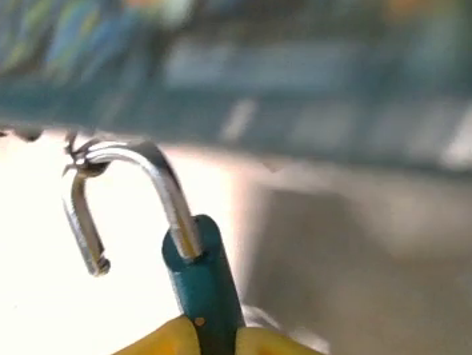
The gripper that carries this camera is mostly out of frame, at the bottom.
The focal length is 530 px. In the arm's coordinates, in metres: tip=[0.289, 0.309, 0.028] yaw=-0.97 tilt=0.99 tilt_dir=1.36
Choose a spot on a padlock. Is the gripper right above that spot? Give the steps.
Padlock: pixel (204, 287)
Going straight down, the gripper lands at: (289, 339)
Offset right in the picture ≈ -0.001 m
Offset up in the picture ≈ 0.011 m
Picture right, in the arm's axes = (cos(yaw), sin(yaw)) = (cos(-0.97), sin(-0.97)) = (0.565, -0.825)
Picture up, in the arm's axes = (-sin(yaw), cos(yaw)) = (0.825, 0.565)
Move = offset right * picture right + offset up * picture up = -0.001 * (0.565, -0.825) + 0.011 * (0.825, 0.565) = (0.009, 0.007) m
New position = tip + move = (0.289, 0.309) + (0.009, 0.007) = (0.298, 0.316) m
Length of the move = sqrt(0.009^2 + 0.007^2) = 0.011 m
Lined up (within 0.02 m)? 0.011 < 0.02, so yes
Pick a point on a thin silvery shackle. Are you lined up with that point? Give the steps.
Thin silvery shackle: pixel (174, 207)
Going straight down, the gripper lands at: (289, 339)
Offset right in the picture ≈ 0.001 m
Offset up in the picture ≈ 0.025 m
Picture right, in the arm's axes = (cos(yaw), sin(yaw)) = (cos(-0.97), sin(-0.97)) = (0.565, -0.825)
Picture up, in the arm's axes = (-sin(yaw), cos(yaw)) = (0.825, 0.565)
Move = offset right * picture right + offset up * picture up = 0.001 * (0.565, -0.825) + 0.025 * (0.825, 0.565) = (0.021, 0.013) m
New position = tip + move = (0.289, 0.309) + (0.021, 0.013) = (0.310, 0.322) m
Length of the move = sqrt(0.021^2 + 0.013^2) = 0.025 m
Lined up (within 0.02 m)? 0.025 >= 0.02, so no
